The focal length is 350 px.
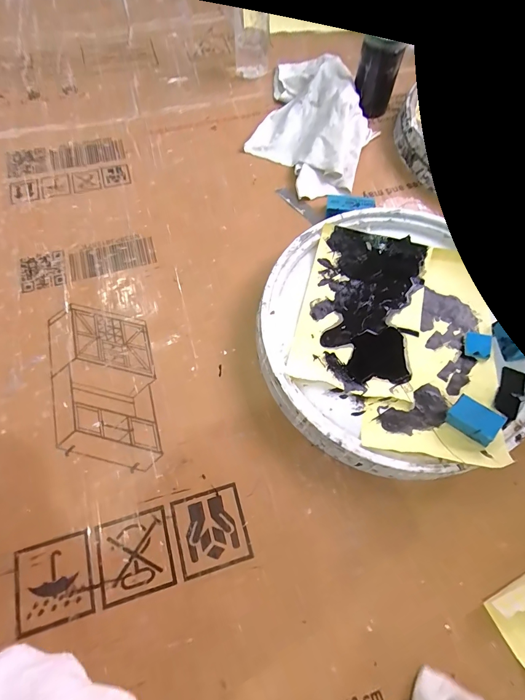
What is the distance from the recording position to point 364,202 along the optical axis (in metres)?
0.426

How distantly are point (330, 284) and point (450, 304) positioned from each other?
0.129m

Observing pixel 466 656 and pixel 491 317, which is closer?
pixel 466 656

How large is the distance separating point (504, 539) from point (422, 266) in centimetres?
27.3

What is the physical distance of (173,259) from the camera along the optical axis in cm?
41.4

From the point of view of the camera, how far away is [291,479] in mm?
328

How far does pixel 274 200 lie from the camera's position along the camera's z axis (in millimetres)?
455

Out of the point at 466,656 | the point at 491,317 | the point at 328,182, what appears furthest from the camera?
the point at 328,182

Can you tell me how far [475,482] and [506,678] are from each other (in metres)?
0.146

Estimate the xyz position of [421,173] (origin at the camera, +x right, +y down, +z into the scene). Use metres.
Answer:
(0.208, -0.231, 0.455)

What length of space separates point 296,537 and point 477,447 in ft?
0.586

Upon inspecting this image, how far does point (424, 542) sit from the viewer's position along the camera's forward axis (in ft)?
1.015

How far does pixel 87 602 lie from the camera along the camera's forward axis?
29.0 centimetres

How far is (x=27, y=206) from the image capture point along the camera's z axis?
0.431 meters

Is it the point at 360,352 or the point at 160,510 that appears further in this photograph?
the point at 360,352

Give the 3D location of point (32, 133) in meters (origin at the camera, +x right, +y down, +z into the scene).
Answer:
(-0.306, -0.288, 0.462)

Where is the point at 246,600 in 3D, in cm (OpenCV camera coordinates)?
(-1.3, 21.1, 29.3)

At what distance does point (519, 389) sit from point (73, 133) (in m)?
0.625

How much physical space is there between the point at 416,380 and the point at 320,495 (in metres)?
0.144

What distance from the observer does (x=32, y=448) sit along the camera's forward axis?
335mm

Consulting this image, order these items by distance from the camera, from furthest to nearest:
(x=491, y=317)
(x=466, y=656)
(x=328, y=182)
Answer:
(x=328, y=182) > (x=491, y=317) > (x=466, y=656)

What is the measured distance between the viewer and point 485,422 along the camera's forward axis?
29.8cm

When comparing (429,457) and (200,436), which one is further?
(200,436)
